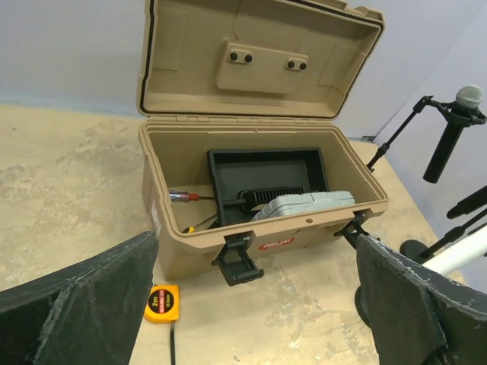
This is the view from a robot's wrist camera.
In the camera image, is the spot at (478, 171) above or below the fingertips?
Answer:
above
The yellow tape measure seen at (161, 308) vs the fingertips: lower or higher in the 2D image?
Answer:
lower
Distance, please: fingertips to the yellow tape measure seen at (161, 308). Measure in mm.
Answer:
431
